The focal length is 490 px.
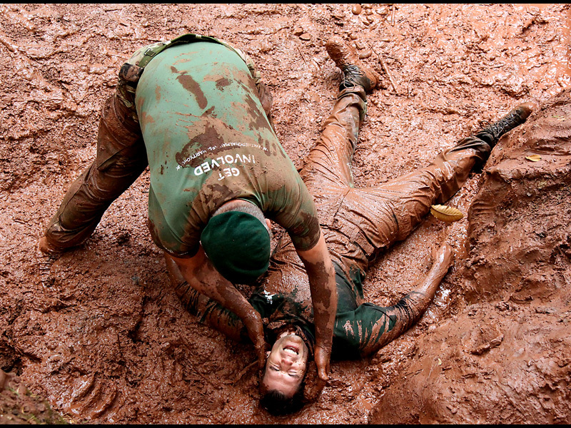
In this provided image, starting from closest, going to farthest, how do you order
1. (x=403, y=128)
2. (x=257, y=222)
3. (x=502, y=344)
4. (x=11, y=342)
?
(x=257, y=222) < (x=502, y=344) < (x=11, y=342) < (x=403, y=128)

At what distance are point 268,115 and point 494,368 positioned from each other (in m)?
1.89

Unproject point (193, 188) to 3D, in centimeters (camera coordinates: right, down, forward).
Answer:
(-42, -12, 226)

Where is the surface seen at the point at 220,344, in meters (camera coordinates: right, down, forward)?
(-0.43, 0.86, 3.29)

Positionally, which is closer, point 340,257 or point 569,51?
point 340,257

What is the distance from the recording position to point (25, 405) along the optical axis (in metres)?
2.29

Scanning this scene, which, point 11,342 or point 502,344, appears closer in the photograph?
point 502,344

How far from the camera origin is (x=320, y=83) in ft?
14.6

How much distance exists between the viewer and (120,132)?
284cm

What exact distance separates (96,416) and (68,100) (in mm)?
2485

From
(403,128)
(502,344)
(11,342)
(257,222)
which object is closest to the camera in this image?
(257,222)

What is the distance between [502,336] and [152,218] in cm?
192

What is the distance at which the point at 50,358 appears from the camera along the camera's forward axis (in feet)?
10.0

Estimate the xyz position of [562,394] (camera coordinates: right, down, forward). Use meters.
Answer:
(1.27, 0.83, 2.25)

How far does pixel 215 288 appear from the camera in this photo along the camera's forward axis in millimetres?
2762

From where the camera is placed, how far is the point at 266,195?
2.32m

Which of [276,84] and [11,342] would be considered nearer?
[11,342]

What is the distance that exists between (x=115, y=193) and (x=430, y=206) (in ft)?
7.25

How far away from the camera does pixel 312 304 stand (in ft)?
10.0

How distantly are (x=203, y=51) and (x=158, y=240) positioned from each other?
1.02 metres

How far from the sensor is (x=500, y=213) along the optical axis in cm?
320

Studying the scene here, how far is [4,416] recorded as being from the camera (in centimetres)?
209

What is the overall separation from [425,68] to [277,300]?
2504mm
